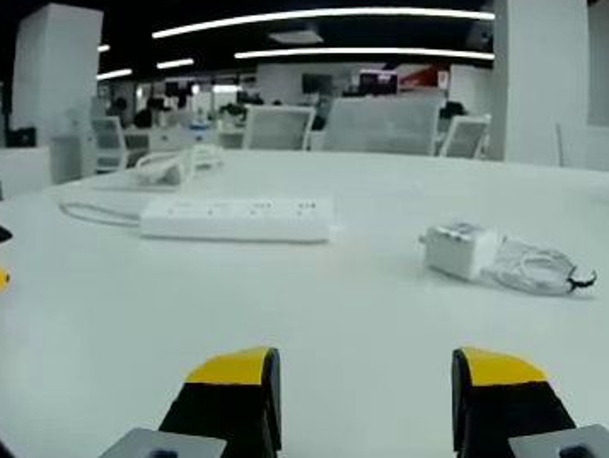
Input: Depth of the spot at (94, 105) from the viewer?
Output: 132.9 inches
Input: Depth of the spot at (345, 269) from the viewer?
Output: 11.1 inches
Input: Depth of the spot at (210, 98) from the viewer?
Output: 187.4 inches
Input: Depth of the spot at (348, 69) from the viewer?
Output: 175.3 inches
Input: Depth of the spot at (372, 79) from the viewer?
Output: 173.2 inches
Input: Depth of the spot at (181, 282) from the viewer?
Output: 10.2 inches
